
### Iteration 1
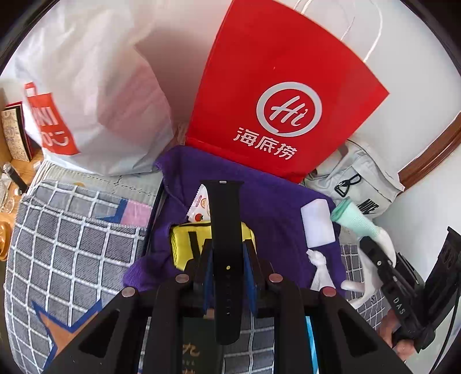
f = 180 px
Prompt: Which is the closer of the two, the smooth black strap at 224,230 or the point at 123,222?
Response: The smooth black strap at 224,230

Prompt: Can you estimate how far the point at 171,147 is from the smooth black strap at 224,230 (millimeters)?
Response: Approximately 198 mm

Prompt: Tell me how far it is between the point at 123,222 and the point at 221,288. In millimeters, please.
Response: Approximately 172 mm


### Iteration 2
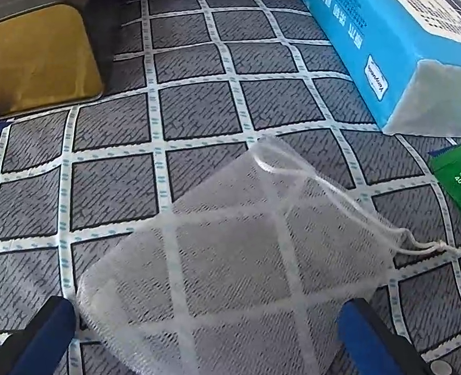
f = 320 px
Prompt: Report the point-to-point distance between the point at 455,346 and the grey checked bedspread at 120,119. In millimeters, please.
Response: Approximately 191 mm

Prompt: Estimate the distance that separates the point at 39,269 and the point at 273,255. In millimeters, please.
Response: Approximately 92 mm

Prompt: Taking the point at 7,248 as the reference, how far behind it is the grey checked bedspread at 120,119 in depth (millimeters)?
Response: Approximately 39 mm

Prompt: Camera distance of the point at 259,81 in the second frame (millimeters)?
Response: Approximately 169 mm

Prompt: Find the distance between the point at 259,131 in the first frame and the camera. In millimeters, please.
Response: Approximately 228 mm


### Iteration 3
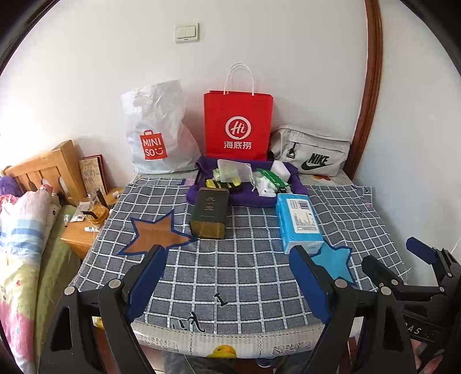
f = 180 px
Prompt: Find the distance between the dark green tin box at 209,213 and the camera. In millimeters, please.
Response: Approximately 395 mm

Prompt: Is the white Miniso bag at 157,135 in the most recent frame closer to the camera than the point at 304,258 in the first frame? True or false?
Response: False

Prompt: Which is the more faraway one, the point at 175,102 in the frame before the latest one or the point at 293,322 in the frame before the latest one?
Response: The point at 175,102 in the frame before the latest one

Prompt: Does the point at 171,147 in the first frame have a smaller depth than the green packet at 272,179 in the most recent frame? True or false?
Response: True

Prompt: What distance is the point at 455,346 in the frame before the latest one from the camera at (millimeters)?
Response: Approximately 104 mm

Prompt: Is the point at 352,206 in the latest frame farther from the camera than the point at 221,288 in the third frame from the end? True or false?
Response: True

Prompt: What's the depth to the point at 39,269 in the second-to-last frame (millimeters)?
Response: Approximately 107 mm

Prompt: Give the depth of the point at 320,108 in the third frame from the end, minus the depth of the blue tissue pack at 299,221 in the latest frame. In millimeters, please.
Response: -211 mm

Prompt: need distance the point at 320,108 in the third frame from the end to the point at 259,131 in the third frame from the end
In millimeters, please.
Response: Approximately 90 mm

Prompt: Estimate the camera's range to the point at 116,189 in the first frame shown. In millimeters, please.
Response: Approximately 224 mm

